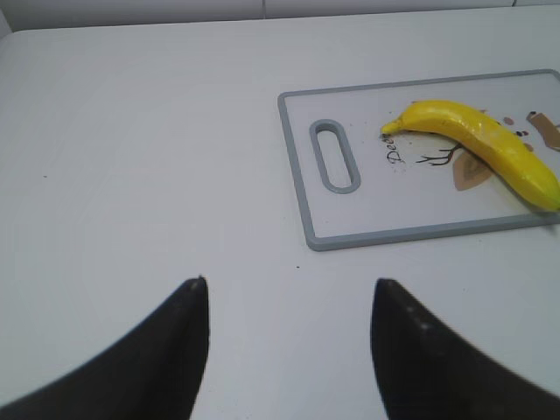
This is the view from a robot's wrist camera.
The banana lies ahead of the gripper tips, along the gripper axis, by 13.9 in.
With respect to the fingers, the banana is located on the right.
